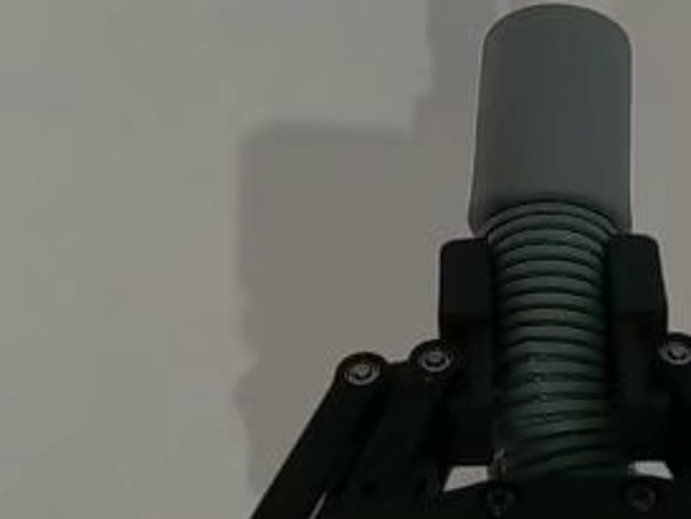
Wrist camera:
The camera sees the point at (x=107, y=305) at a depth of 0.250 m.
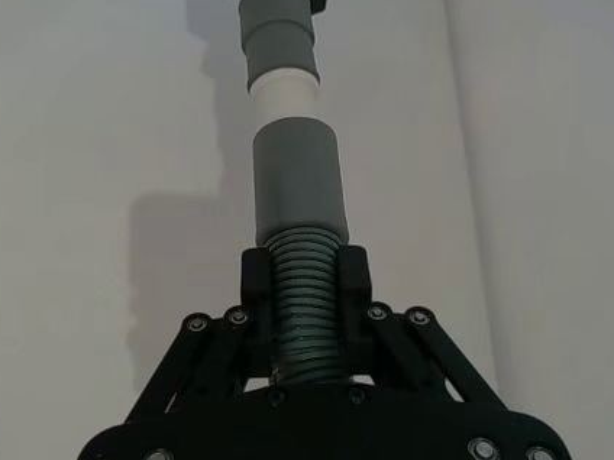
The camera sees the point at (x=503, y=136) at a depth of 0.462 m.
